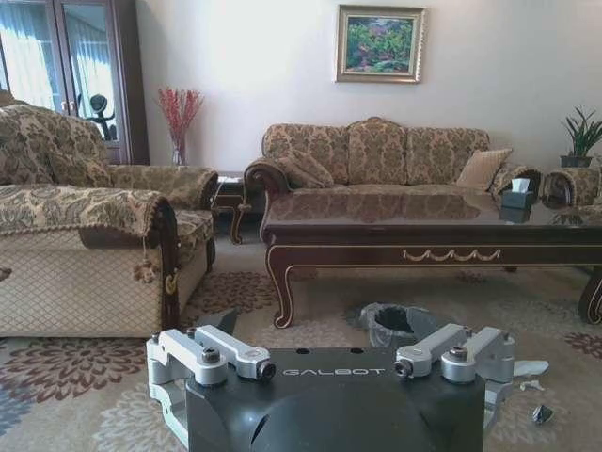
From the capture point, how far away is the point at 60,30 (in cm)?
299.6

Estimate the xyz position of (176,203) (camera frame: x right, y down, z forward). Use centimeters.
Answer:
(-71.3, -14.8, 208.0)

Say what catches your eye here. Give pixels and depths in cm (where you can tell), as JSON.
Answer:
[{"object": "table", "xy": [423, 221], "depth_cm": 164.8}, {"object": "lined trash bin", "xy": [395, 325]}]

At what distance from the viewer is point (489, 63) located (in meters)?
3.441

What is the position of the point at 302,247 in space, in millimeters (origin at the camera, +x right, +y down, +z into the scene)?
(-4, 74, 1623)

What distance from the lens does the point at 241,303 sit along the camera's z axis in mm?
1963

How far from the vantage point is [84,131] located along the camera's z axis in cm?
200.7

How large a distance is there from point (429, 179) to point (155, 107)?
8.515 ft

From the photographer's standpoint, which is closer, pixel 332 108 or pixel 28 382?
pixel 28 382

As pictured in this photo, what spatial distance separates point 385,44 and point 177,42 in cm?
187.9

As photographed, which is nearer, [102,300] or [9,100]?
[102,300]

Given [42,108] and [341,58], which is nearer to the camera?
[42,108]

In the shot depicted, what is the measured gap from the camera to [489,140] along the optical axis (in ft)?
10.958

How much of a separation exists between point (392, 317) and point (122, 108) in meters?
2.792

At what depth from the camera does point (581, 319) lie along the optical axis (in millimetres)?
1842

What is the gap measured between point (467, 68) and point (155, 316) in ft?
11.275

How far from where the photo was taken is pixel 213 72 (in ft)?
11.092

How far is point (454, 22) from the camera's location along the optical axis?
10.990ft
